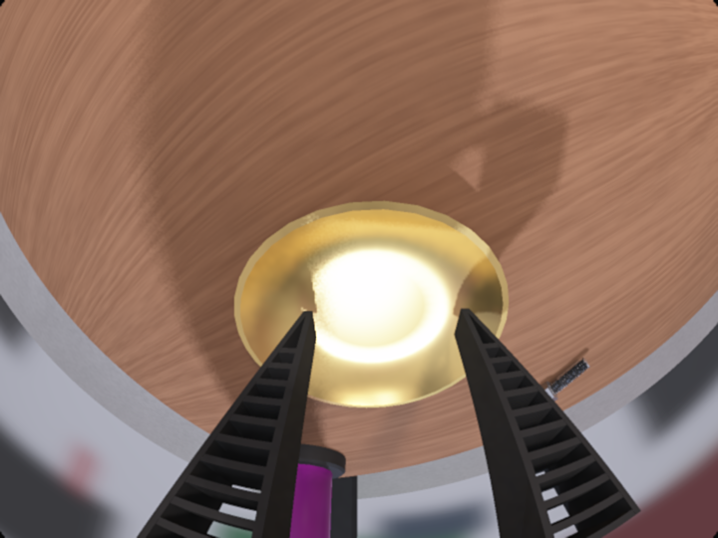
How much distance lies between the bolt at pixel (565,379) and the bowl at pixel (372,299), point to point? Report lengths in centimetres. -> 20 centimetres
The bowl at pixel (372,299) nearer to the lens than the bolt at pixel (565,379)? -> yes
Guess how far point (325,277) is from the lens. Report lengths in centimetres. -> 13 centimetres
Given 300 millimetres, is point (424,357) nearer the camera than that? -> yes
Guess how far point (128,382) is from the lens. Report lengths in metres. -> 1.75 metres
